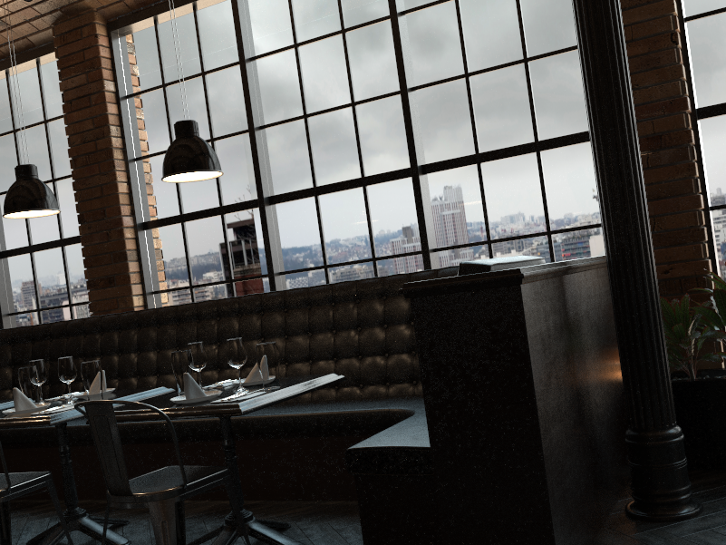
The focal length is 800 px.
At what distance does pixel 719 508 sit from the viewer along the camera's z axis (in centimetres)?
345

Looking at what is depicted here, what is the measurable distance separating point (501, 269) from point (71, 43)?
4.75m

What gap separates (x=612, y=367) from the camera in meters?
4.00

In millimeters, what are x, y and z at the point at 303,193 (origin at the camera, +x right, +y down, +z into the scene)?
(-425, -561, 5742)

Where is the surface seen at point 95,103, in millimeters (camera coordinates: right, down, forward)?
(-2102, -1325, 6377)

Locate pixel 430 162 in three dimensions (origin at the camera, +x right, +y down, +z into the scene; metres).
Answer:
(0.45, -0.72, 5.30)

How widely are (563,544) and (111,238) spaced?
15.0ft

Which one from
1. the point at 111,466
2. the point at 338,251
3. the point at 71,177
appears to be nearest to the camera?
the point at 111,466

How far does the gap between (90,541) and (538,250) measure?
3.08 m

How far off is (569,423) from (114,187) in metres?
4.38

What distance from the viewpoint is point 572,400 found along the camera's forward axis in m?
3.24

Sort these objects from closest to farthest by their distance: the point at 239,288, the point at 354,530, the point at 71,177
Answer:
1. the point at 354,530
2. the point at 239,288
3. the point at 71,177

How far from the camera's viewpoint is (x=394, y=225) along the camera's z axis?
214 inches

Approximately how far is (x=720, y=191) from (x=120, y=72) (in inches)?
179

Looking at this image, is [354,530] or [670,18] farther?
[670,18]

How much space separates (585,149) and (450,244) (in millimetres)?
1041

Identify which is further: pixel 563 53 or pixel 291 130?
pixel 291 130

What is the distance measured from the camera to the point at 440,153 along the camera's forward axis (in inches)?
207

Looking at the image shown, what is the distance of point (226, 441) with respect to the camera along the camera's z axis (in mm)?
3778

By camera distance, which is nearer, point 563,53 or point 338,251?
point 563,53

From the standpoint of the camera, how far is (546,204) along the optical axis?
494 centimetres

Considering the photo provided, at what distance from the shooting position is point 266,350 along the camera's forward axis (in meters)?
3.62

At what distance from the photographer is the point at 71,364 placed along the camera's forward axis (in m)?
4.24
